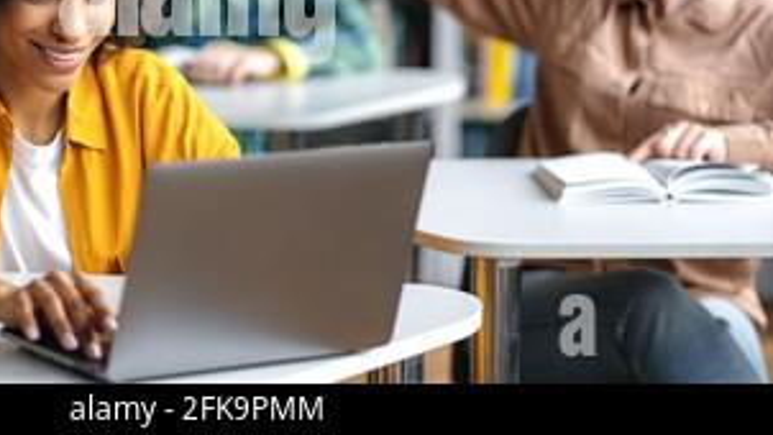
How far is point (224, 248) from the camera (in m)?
2.318
